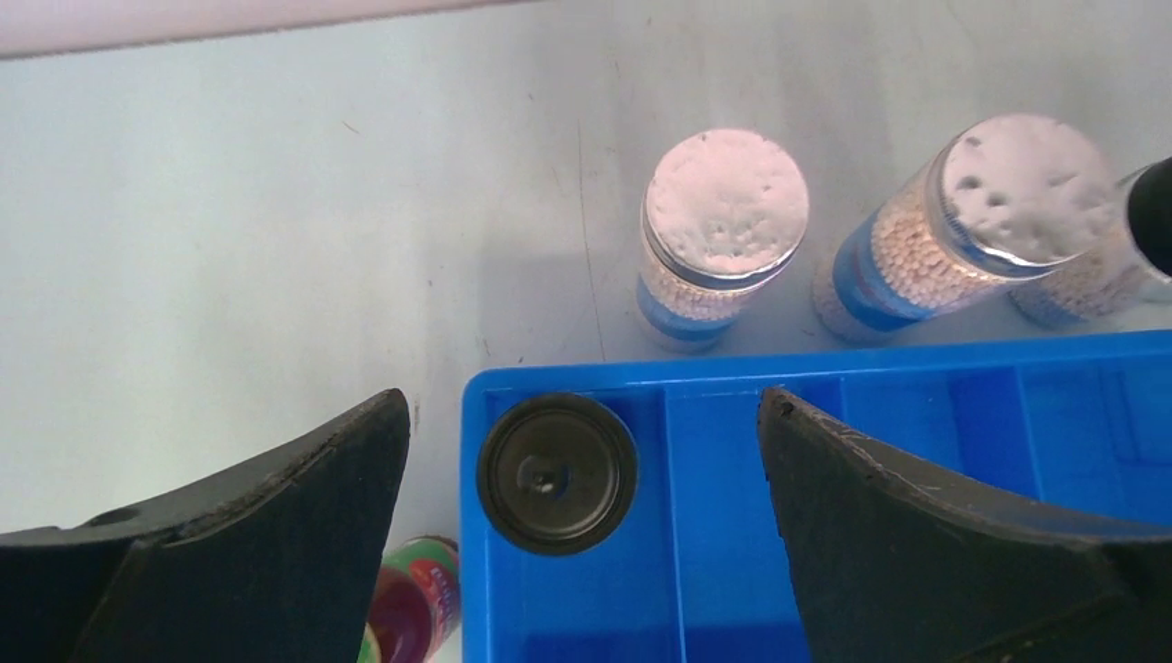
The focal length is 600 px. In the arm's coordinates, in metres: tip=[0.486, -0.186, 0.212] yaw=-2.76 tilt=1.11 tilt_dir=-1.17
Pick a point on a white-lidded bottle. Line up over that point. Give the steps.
White-lidded bottle: pixel (1002, 210)
Going straight down, the gripper lands at: (593, 428)
Error right in the image: about 0.141 m
Error up in the image: about 0.069 m
Image right, in the arm's axes = (cos(yaw), sin(yaw)) = (cos(-2.76), sin(-2.76)) = (-0.928, -0.372)
Image up, in the arm's axes = (-sin(yaw), cos(yaw)) = (0.372, -0.928)
Move = error right * image right + error up * image up = 0.141 * (-0.928, -0.372) + 0.069 * (0.372, -0.928) = (-0.105, -0.116) m
Goal = tip + move = (0.486, -0.186) + (-0.105, -0.116) = (0.381, -0.302) m
Distance to move = sqrt((-0.105)^2 + (-0.116)^2) = 0.156 m
Already lined up (within 0.02 m)? 0.156 >= 0.02, so no
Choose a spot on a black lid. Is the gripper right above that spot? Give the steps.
Black lid: pixel (554, 468)
Going straight down, the gripper lands at: (593, 428)
Error right in the image: about -0.015 m
Error up in the image: about -0.016 m
Image right, in the arm's axes = (cos(yaw), sin(yaw)) = (cos(-2.76), sin(-2.76)) = (-0.928, -0.372)
Image up, in the arm's axes = (-sin(yaw), cos(yaw)) = (0.372, -0.928)
Move = error right * image right + error up * image up = -0.015 * (-0.928, -0.372) + (-0.016) * (0.372, -0.928) = (0.008, 0.020) m
Goal = tip + move = (0.486, -0.186) + (0.008, 0.020) = (0.494, -0.166) m
Distance to move = sqrt(0.008^2 + 0.020^2) = 0.022 m
Lined up (within 0.02 m)? 0.022 >= 0.02, so no
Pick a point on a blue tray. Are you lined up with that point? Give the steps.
Blue tray: pixel (673, 594)
Going straight down, the gripper lands at: (593, 428)
Error right in the image: about 0.035 m
Error up in the image: about -0.073 m
Image right, in the arm's axes = (cos(yaw), sin(yaw)) = (cos(-2.76), sin(-2.76)) = (-0.928, -0.372)
Image up, in the arm's axes = (-sin(yaw), cos(yaw)) = (0.372, -0.928)
Move = error right * image right + error up * image up = 0.035 * (-0.928, -0.372) + (-0.073) * (0.372, -0.928) = (-0.060, 0.055) m
Goal = tip + move = (0.486, -0.186) + (-0.060, 0.055) = (0.426, -0.131) m
Distance to move = sqrt((-0.060)^2 + 0.055^2) = 0.081 m
Lined up (within 0.02 m)? 0.081 >= 0.02, so no
